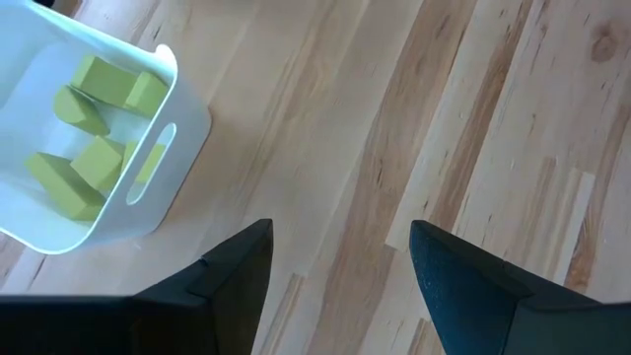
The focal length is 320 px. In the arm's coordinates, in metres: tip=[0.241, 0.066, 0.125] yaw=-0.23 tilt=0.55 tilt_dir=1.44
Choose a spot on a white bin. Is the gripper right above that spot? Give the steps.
White bin: pixel (119, 187)
Going straight down, the gripper lands at: (342, 240)
Gap right in the picture ≈ -0.127 m
Gap up in the picture ≈ 0.029 m
Picture right, in the arm's axes = (cos(yaw), sin(yaw)) = (cos(-0.23), sin(-0.23)) = (0.974, -0.228)
Picture up, in the arm's axes = (-sin(yaw), cos(yaw)) = (0.228, 0.974)
Move = gap right · picture right + gap up · picture up = -0.127 · (0.974, -0.228) + 0.029 · (0.228, 0.974) = (-0.117, 0.057) m
Goal = tip + move = (0.241, 0.066) + (-0.117, 0.057) = (0.124, 0.123) m
Length of the move = √((-0.117)² + 0.057²) = 0.130 m
Lined up (within 0.02 m)? 0.130 ≥ 0.02, so no
